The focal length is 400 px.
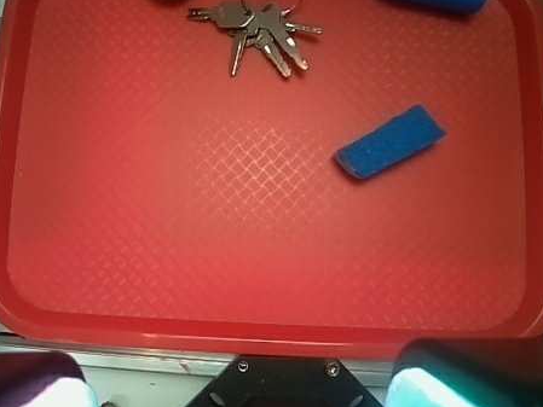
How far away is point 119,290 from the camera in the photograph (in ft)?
0.895

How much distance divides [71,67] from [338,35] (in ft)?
0.672

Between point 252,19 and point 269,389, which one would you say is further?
point 252,19

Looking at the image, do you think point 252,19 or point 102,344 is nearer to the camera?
point 102,344

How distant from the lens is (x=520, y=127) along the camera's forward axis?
1.036 feet

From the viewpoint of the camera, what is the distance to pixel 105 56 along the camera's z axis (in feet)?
0.978

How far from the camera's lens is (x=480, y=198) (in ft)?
0.998

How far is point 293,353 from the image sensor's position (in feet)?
0.864

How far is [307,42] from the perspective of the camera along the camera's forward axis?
312mm

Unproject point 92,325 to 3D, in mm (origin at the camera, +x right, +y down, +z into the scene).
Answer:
(-123, 84, 258)

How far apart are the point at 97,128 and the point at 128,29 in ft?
0.270

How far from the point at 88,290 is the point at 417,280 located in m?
0.236

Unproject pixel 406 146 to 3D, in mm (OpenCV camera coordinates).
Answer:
(96, -40, 295)

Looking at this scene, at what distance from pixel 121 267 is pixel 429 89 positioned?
10.40 inches

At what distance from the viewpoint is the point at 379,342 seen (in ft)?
0.880

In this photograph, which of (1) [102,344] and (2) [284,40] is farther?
(2) [284,40]

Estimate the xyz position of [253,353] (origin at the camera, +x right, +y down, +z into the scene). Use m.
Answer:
(-0.011, 0.101, 0.263)

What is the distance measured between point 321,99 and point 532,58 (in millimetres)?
168

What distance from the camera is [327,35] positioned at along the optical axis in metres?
0.314

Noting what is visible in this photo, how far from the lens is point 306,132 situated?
0.986ft

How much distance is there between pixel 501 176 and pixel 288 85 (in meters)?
0.173
